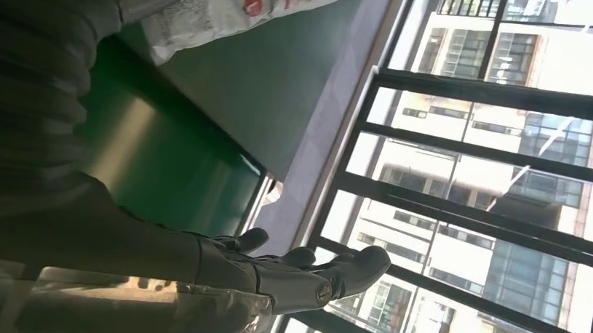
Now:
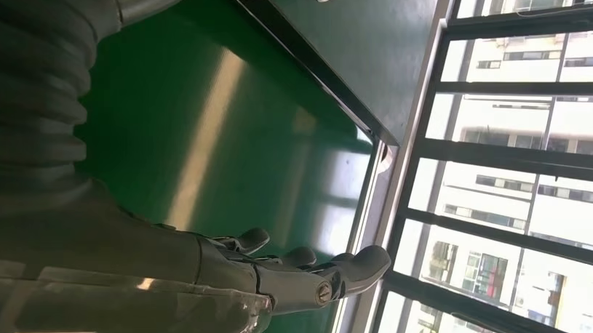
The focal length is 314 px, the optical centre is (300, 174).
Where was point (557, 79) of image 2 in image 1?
[462, 139]
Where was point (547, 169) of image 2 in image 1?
[443, 216]
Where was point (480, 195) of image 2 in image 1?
[389, 231]
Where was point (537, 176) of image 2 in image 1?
[436, 220]
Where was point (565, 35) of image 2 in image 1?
[472, 103]
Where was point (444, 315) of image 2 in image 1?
out of view
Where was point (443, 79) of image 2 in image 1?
[369, 120]
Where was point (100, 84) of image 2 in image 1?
out of view
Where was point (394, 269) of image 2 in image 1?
hidden
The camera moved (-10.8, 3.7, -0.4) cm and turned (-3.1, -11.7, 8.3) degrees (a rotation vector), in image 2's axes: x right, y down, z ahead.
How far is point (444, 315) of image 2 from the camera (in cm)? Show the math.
Match in image 1: out of view, so can't triangulate
Depth by eye ≈ 222.2 cm
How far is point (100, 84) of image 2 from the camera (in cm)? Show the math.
Match in image 1: out of view, so can't triangulate
Depth by eye ≈ 25.3 cm
